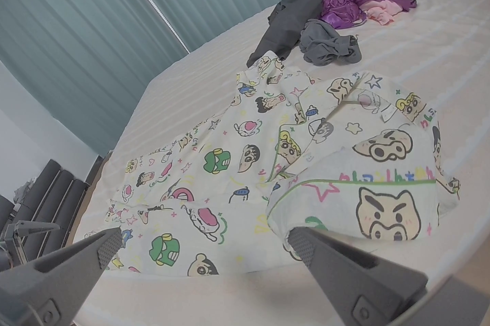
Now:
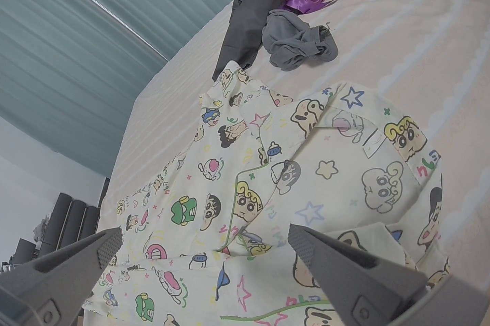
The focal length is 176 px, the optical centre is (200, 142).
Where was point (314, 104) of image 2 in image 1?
[346, 82]
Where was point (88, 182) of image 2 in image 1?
[81, 156]
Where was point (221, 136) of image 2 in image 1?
[258, 104]
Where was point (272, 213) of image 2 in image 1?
[310, 158]
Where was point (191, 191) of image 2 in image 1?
[225, 144]
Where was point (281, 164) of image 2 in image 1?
[318, 120]
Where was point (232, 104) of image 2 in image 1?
[268, 83]
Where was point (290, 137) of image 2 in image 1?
[326, 102]
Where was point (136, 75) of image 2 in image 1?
[155, 60]
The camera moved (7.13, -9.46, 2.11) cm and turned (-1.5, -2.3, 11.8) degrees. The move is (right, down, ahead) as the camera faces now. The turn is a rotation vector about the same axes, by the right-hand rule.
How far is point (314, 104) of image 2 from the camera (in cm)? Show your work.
Match in image 1: (346, 82)
Lens distortion: too large to triangulate
Estimated depth ~ 17.5 cm
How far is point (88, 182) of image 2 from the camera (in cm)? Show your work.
Match in image 1: (81, 156)
Lens distortion: too large to triangulate
Estimated depth ~ 199.1 cm
